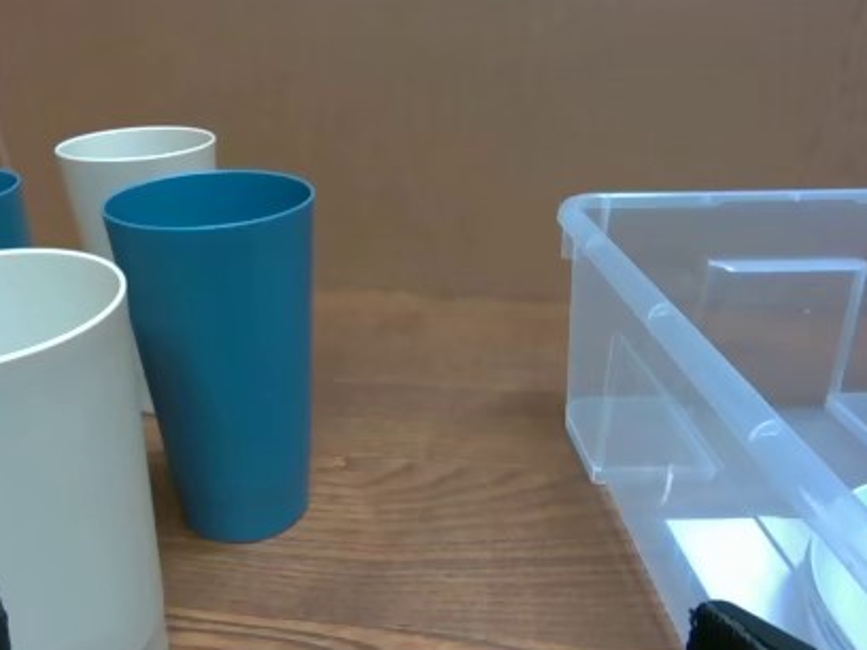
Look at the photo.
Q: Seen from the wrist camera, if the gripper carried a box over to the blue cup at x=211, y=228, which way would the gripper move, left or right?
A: left
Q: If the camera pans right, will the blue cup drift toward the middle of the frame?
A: no
